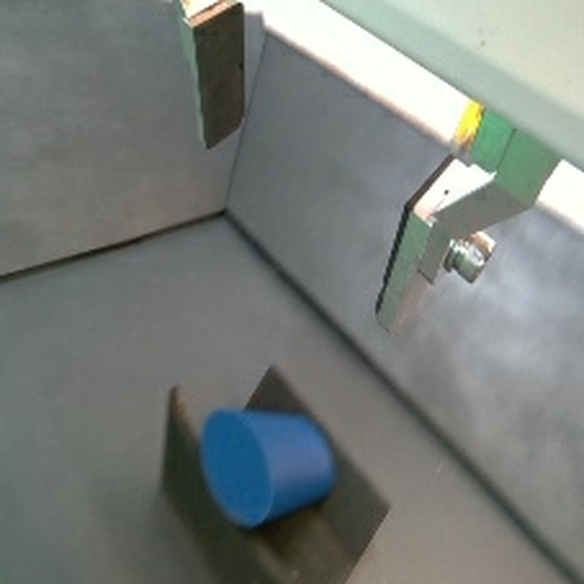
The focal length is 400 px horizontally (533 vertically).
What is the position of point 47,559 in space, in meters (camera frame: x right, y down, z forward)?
(-0.144, 0.119, 0.230)

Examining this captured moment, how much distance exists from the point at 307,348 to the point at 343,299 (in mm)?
60

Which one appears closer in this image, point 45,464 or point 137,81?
point 45,464

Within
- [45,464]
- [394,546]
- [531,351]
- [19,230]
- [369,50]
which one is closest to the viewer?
[45,464]

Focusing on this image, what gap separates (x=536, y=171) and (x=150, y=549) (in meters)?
0.260

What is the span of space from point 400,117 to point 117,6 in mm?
336

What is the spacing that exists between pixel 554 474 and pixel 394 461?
0.133 metres

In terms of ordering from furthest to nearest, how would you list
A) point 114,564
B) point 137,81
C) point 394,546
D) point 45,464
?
point 137,81, point 394,546, point 45,464, point 114,564

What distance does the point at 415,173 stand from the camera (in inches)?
18.00

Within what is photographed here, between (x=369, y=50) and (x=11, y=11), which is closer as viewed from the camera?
(x=11, y=11)

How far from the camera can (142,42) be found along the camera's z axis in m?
0.448

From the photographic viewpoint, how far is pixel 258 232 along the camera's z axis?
49.3cm

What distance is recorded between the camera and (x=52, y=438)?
0.275 meters

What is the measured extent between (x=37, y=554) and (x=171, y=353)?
153mm

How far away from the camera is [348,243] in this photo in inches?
17.99

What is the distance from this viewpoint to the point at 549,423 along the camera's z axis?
1.184 feet

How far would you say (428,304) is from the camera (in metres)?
0.415

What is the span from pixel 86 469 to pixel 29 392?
0.069 metres

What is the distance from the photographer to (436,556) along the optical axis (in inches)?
12.17

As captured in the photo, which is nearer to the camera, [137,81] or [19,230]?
[19,230]

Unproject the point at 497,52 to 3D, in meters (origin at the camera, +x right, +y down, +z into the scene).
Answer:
(0.033, -0.029, 0.065)

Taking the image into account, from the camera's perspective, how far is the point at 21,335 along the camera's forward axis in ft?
1.048

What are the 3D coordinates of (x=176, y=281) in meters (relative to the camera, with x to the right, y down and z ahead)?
(-0.122, -0.008, 0.418)
